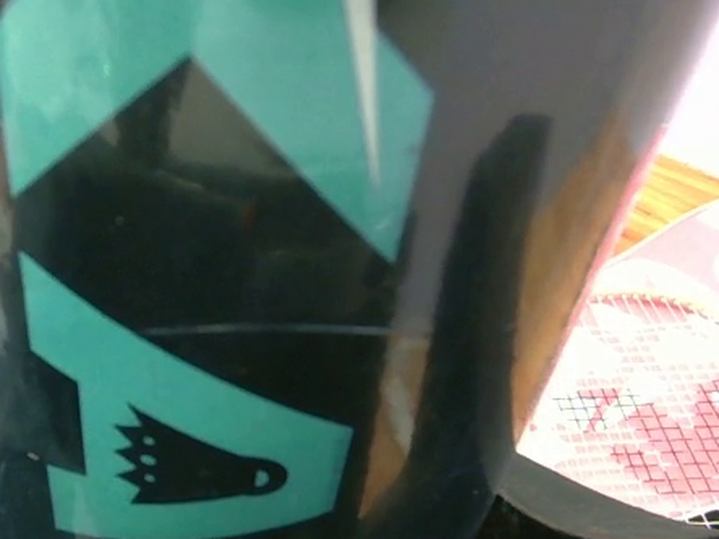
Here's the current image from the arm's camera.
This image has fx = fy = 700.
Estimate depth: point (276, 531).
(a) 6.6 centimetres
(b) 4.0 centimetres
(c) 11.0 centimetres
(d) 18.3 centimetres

(a)

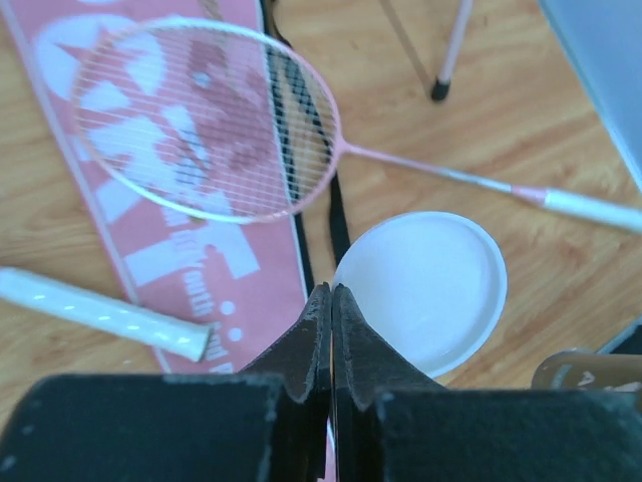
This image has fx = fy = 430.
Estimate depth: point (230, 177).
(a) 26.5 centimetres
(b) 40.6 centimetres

(b)

